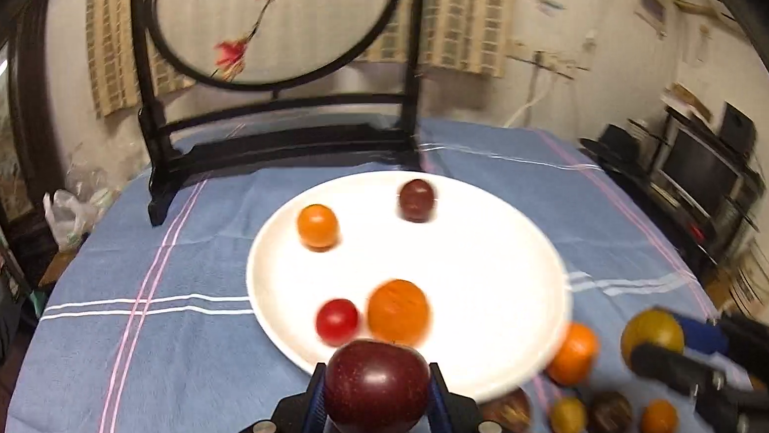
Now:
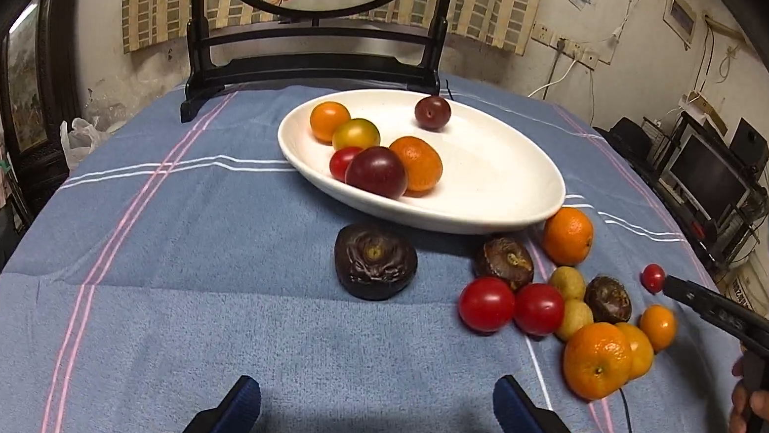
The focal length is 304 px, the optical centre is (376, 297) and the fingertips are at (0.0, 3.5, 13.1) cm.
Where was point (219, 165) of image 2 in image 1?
[193, 310]
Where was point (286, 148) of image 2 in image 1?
[257, 300]
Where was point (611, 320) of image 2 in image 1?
out of view
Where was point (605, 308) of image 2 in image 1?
[604, 427]
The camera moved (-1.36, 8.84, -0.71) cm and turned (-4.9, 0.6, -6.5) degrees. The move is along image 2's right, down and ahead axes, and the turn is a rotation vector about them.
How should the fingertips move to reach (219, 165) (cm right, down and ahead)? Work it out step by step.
Same point in image 1: (193, 310)
Lens distortion: too large to triangulate
Depth ≈ 22.3 cm
Right of the camera ≈ -13.8 cm
Down from the camera ≈ -11.5 cm
From the fingertips = (right, down, depth) − fingertips = (-13.8, -11.5, 22.3) − (0.0, 3.5, 13.1) = (-13.8, -15.0, 9.2) cm
Would closing now pinch that exact spot? no
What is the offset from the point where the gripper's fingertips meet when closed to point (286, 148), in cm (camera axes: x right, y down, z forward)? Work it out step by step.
Same point in image 1: (257, 300)
Lens distortion: too large to triangulate
Depth ≈ 19.0 cm
Right of the camera ≈ -6.3 cm
Down from the camera ≈ -10.5 cm
From the fingertips = (right, down, depth) − fingertips = (-6.3, -10.5, 19.0) − (0.0, 3.5, 13.1) = (-6.3, -14.0, 5.9) cm
Would closing now pinch that exact spot? no
